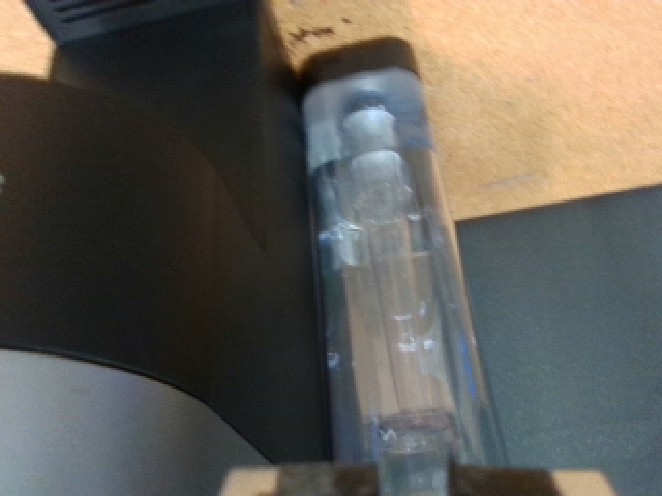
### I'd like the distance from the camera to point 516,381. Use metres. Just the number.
0.491

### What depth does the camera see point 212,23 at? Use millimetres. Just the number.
332

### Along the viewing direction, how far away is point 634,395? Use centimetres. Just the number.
46.9

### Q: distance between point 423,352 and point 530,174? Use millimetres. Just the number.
287

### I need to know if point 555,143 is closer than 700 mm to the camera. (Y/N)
Y

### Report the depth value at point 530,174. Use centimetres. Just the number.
52.5

